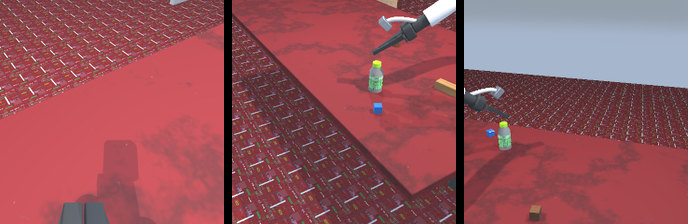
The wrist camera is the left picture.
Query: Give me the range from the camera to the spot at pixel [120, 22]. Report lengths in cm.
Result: 214.6 cm
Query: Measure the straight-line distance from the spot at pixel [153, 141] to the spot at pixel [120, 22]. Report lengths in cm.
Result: 209.3 cm
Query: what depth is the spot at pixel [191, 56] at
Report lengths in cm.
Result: 44.1 cm
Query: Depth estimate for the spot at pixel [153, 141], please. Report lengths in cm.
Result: 28.9 cm
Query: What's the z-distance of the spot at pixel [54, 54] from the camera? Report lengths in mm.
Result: 1669 mm
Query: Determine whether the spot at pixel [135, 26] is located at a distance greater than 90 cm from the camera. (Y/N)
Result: Y
